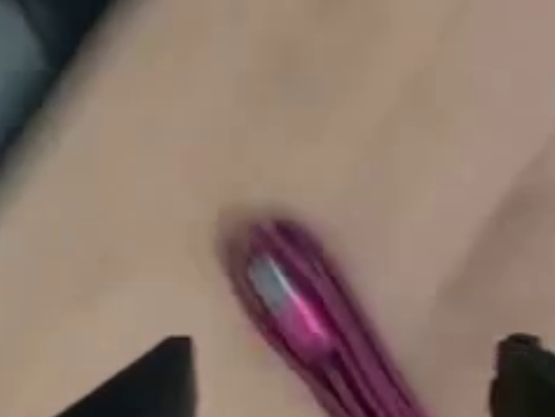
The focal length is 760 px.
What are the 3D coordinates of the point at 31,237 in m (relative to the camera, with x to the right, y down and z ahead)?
(-0.085, 0.010, 0.263)

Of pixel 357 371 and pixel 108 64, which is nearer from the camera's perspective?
pixel 357 371

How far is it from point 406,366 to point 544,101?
0.085m

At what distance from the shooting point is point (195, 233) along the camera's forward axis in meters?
0.243

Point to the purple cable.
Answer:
(380, 406)

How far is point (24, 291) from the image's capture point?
25.9 cm

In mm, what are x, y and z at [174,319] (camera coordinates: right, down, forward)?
(-32, 35, 240)

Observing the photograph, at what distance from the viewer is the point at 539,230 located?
0.210 m

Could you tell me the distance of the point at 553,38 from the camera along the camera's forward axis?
0.220m

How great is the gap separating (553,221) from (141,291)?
0.417ft

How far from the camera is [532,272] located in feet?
0.684

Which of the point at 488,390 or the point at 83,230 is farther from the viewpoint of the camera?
the point at 83,230

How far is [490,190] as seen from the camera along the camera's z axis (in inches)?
8.53

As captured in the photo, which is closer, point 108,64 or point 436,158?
point 436,158

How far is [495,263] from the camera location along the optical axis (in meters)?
0.212

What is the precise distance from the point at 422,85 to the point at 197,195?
0.256 ft

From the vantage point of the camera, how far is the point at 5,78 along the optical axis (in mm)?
284

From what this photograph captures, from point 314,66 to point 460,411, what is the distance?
0.370 feet
